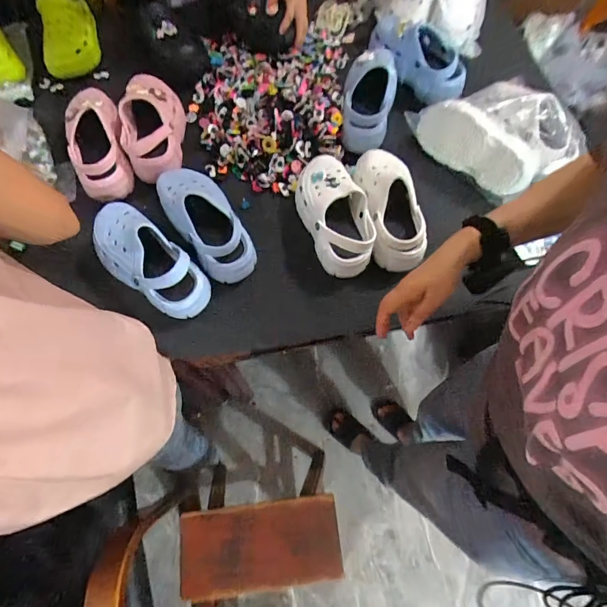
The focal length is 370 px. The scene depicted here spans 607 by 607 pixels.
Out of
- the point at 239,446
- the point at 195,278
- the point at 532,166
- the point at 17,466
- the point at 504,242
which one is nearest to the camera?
the point at 17,466

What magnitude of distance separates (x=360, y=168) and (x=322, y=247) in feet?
0.658

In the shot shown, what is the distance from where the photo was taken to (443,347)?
1398 millimetres

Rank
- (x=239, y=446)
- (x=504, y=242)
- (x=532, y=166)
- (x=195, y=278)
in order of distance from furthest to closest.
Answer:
(x=239, y=446), (x=532, y=166), (x=195, y=278), (x=504, y=242)

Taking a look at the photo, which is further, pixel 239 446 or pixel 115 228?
pixel 239 446

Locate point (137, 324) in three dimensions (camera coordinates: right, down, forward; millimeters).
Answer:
(-256, 32, 572)

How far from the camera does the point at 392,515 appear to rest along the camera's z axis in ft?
4.115

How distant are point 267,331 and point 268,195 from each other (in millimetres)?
284

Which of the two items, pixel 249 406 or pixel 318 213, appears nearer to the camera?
pixel 318 213

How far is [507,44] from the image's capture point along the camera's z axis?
946 millimetres

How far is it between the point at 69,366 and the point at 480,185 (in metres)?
0.784

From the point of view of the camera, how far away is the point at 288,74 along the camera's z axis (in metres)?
0.822

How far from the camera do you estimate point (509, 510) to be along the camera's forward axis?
1.424 feet

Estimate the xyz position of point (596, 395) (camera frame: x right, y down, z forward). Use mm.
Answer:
(197, 62, 250)

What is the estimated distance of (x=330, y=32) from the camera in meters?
1.021

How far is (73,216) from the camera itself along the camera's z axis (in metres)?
0.467

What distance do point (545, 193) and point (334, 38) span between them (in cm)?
82.8

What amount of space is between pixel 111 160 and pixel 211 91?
32.5 cm

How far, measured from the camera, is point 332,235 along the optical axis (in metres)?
0.645

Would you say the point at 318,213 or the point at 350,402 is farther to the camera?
the point at 350,402

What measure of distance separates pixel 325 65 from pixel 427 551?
1476 mm

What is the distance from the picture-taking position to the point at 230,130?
0.804 m

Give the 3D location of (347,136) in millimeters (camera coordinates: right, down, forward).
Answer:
(94, -355, 789)
